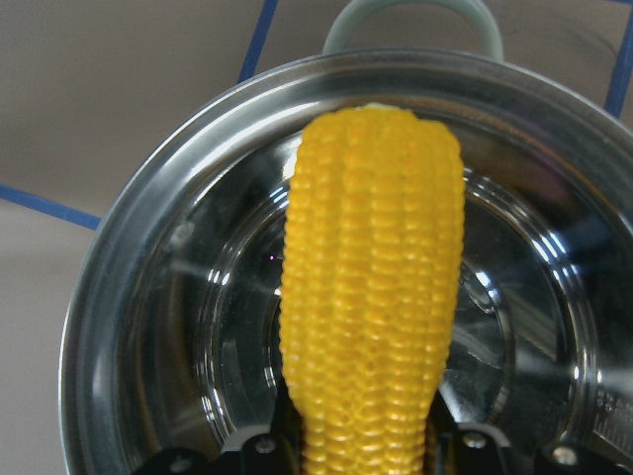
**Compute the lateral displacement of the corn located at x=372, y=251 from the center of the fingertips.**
Right: 0.1 inches

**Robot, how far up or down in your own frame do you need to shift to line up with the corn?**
Up: 2.2 inches

